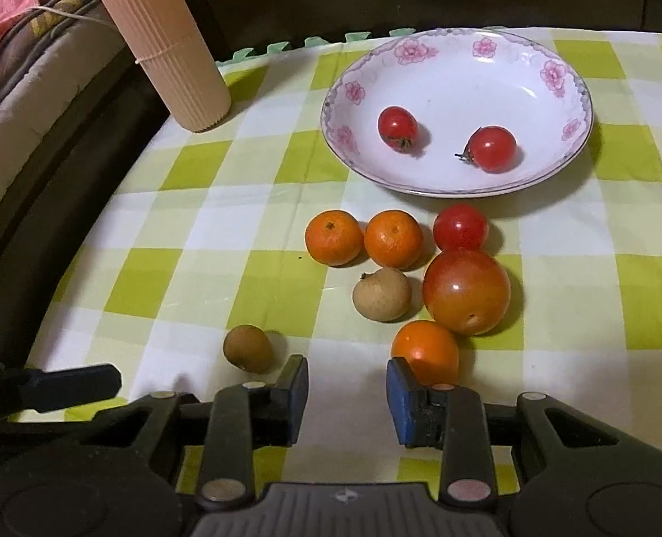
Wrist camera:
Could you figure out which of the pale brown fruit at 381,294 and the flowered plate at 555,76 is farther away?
The flowered plate
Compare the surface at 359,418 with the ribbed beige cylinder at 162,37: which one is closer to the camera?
The surface at 359,418
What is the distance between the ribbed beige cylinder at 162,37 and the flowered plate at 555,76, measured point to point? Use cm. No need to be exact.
29 cm
